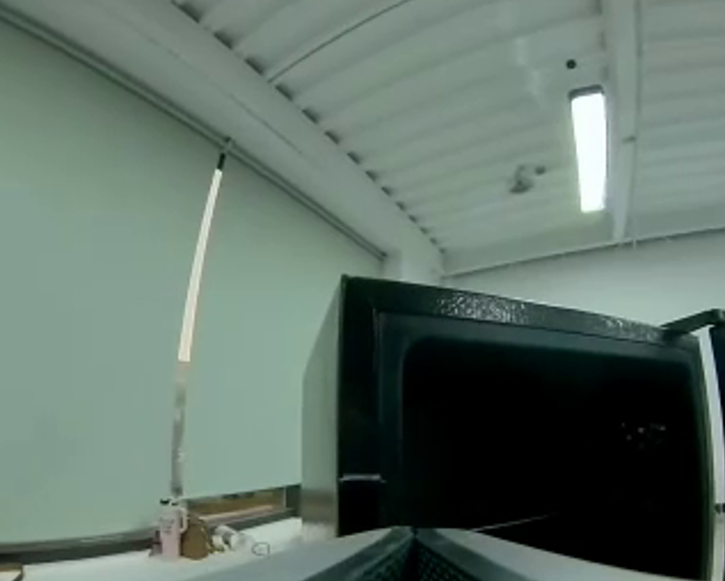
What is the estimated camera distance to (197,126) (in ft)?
5.976

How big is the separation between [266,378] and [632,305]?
314.4 centimetres

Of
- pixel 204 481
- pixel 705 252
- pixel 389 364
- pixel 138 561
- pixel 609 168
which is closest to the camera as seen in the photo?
pixel 389 364

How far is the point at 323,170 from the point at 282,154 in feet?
0.967

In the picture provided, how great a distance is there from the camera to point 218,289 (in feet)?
5.861

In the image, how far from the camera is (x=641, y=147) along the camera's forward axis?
6.592 ft

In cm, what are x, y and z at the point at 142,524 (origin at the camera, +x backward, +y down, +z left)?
(-115.9, 95.1, 98.7)

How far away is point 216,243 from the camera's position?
71.87 inches

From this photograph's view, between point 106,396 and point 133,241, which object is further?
point 133,241

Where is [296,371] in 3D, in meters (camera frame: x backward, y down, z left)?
(-2.099, 0.494, 0.418)

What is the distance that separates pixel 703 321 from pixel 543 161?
254.3 centimetres

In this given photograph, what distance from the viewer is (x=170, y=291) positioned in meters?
1.567

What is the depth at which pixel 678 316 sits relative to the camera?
2.381 metres

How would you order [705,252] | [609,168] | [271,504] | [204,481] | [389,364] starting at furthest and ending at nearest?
[705,252], [609,168], [271,504], [204,481], [389,364]

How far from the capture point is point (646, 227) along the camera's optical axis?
2.656 meters

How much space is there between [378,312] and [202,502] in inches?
69.59

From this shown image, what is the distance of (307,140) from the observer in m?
2.205

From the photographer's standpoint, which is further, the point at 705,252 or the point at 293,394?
the point at 705,252

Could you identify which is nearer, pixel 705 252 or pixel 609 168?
pixel 609 168

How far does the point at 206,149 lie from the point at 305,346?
4.255ft

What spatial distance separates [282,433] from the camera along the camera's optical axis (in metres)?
1.901

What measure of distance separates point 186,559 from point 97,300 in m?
1.135

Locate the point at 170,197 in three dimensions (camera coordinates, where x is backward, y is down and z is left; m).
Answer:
(-1.648, -0.480, 0.943)
